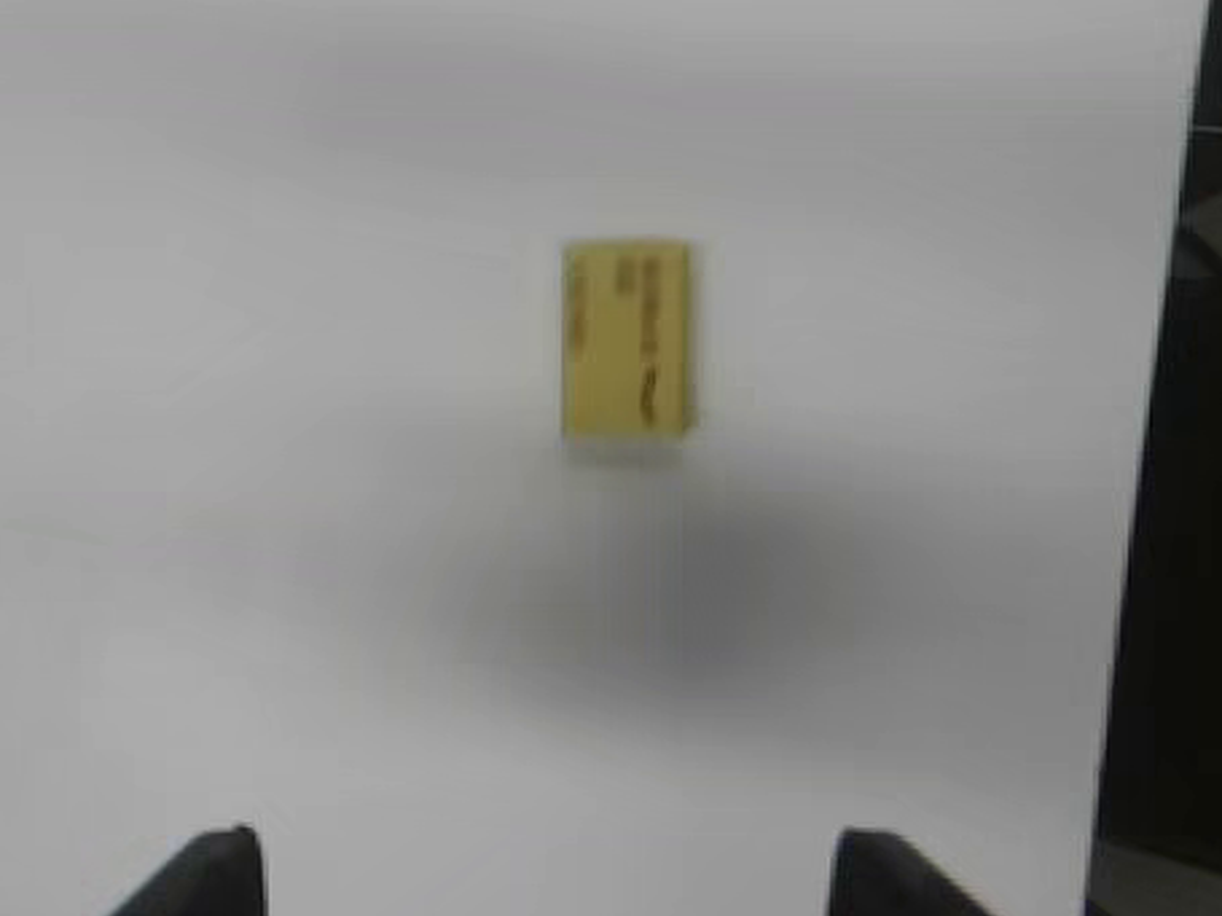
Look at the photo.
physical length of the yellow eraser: 0.03 metres.
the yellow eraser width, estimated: 0.02 metres.
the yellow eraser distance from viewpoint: 0.22 metres.
